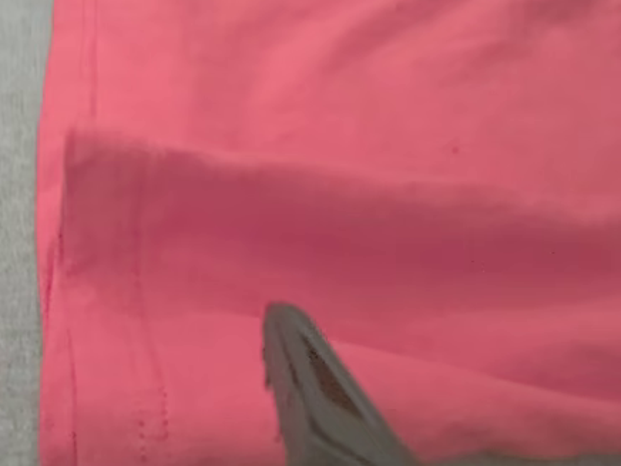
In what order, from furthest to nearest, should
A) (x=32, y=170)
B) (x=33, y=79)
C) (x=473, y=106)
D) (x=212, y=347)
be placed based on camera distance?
(x=473, y=106) → (x=33, y=79) → (x=32, y=170) → (x=212, y=347)

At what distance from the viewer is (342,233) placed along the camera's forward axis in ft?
0.571

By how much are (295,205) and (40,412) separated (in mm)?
75

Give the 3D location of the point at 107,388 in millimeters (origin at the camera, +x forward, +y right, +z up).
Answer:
(135, -40, -31)

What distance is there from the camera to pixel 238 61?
0.236 meters

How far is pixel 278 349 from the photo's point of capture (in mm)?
100

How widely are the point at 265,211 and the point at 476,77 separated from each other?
5.02 inches

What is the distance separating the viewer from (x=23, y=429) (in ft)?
0.448

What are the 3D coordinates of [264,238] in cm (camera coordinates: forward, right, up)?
(16.8, -1.1, -0.1)

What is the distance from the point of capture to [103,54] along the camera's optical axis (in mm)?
215

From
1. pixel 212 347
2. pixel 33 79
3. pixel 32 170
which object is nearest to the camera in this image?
pixel 212 347

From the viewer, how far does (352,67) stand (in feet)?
0.823

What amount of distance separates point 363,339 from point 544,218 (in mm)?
56

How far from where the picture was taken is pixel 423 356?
0.176 meters

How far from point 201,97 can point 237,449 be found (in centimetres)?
11.8

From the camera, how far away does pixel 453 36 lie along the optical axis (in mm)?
276

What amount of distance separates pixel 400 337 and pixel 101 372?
0.247 ft

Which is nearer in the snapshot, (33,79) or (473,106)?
(33,79)

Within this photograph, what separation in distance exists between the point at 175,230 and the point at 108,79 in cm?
7.3

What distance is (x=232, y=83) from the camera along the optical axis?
227 millimetres

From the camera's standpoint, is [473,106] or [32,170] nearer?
[32,170]

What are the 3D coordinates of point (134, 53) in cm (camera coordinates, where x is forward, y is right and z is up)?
(21.7, -5.5, 5.7)

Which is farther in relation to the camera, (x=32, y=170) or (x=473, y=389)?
(x=32, y=170)
